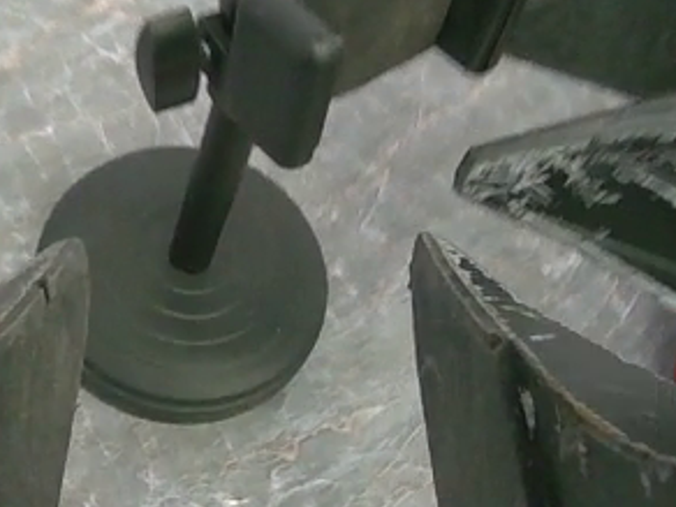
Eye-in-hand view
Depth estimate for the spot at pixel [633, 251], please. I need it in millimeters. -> 220 mm
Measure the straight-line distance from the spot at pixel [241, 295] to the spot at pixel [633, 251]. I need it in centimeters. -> 15.9 cm
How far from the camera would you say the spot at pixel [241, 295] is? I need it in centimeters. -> 33.8 cm
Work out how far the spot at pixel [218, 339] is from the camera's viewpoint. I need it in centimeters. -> 32.8 cm
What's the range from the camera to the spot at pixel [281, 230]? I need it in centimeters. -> 36.0 cm
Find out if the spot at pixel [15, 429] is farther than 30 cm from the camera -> No
